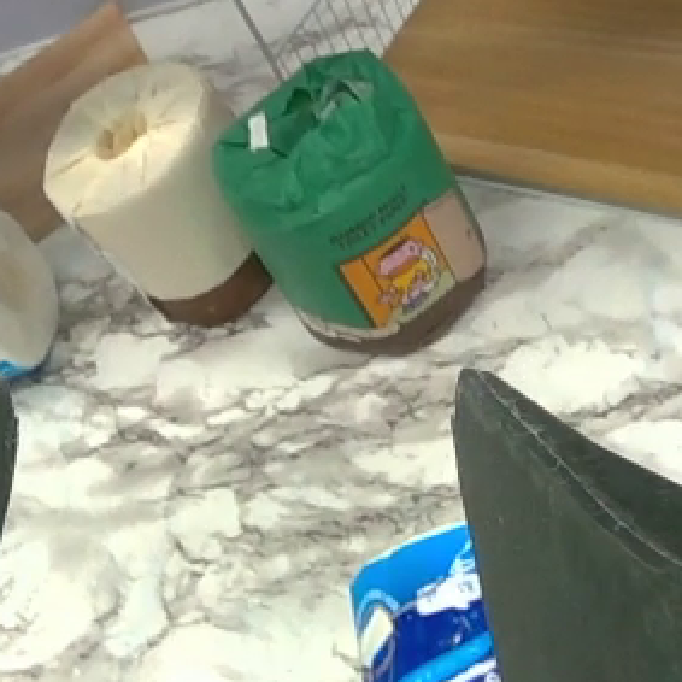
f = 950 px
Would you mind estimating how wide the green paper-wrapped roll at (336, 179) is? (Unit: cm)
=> 9.7 centimeters, roughly.
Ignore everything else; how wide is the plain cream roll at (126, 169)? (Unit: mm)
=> I'd put it at 139 millimeters.
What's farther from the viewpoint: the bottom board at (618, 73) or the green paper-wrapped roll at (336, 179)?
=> The bottom board is more distant.
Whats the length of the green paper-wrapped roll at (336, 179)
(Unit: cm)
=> I'd put the green paper-wrapped roll at (336, 179) at 15.0 centimeters.
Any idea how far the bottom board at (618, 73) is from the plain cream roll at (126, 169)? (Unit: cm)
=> It's about 27.9 centimeters.
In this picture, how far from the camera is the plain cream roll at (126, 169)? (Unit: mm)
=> Approximately 508 millimeters.
